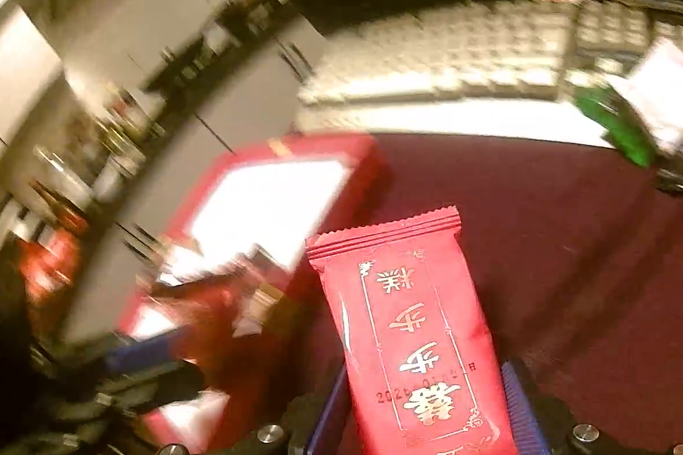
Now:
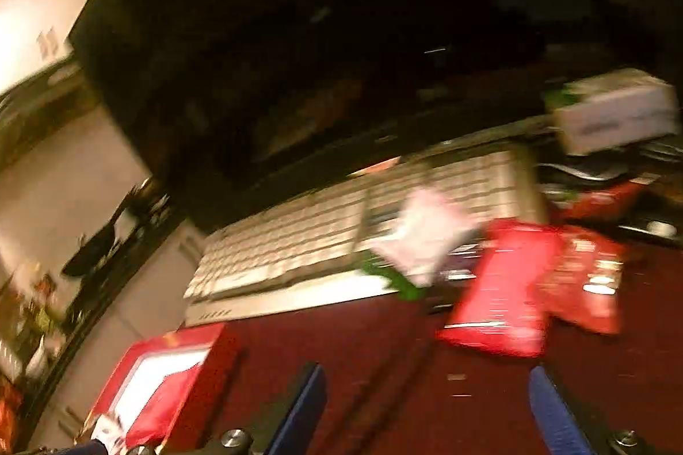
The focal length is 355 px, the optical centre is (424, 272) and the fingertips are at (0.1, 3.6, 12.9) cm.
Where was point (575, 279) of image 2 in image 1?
out of view
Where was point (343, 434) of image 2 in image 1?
[556, 317]
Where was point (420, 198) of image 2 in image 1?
[665, 50]
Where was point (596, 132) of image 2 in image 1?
out of view
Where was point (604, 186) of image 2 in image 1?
out of view
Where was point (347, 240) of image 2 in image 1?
[551, 68]
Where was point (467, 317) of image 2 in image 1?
out of view
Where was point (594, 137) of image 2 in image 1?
out of view
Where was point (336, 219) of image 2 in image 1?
[530, 39]
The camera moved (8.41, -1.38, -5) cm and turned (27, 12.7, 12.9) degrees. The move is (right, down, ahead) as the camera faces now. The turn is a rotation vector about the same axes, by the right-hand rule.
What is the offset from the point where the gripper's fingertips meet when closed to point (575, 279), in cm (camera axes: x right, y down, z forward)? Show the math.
Match in image 1: out of view, so can't triangulate
Depth by eye ≈ 18.9 cm
Right of the camera ≈ 8.6 cm
Down from the camera ≈ 0.4 cm
Offset = (right, down, depth) - fingertips = (8.6, 0.4, 18.9) - (0.1, 3.6, 12.9) = (8.5, -3.2, 6.0) cm
Would closing now pinch that exact spot? no
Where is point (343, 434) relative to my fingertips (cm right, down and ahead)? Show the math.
Match in image 1: (556, 317)
Lens distortion: too large to triangulate
Depth by eye ≈ 19.1 cm
Right of the camera ≈ -4.8 cm
Down from the camera ≈ 9.6 cm
Offset = (right, down, depth) - fingertips = (-4.8, 9.6, 19.1) - (0.1, 3.6, 12.9) = (-4.9, 6.0, 6.2) cm
Would closing now pinch that exact spot? no
